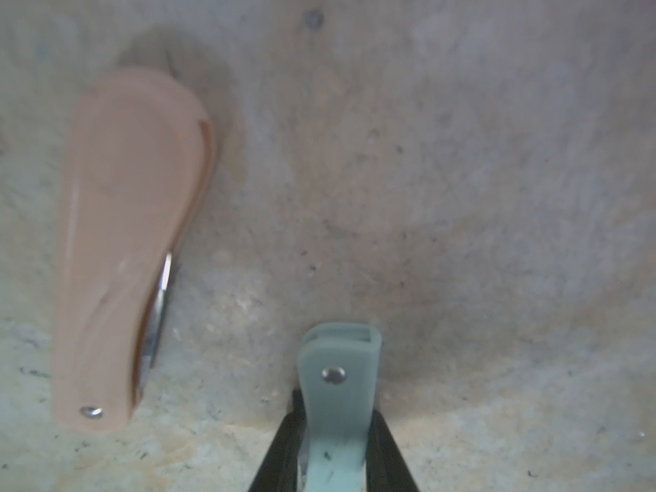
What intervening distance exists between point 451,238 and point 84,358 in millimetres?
106

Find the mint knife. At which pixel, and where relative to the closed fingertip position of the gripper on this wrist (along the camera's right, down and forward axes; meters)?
(340, 362), offset (0.000, -0.025, -0.018)

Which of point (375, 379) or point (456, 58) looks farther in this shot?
point (375, 379)

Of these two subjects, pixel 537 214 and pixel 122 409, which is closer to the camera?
pixel 537 214

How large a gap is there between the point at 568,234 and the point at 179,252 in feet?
0.31

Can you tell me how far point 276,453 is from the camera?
0.07 m

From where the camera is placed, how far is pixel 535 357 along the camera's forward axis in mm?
78

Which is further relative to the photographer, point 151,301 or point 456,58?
point 151,301

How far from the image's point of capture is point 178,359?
8.3 centimetres

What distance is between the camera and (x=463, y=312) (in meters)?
0.07

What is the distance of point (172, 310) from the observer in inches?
3.00

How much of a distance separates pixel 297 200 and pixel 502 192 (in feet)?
0.15

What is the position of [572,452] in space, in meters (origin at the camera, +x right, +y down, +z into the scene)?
(0.090, 0.071, 0.095)

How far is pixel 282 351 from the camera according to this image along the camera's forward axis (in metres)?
0.08

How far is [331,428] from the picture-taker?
0.266ft

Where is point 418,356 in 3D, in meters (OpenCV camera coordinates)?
(0.027, 0.031, 0.080)

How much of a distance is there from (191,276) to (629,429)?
150mm

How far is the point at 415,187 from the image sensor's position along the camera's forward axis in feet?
0.20
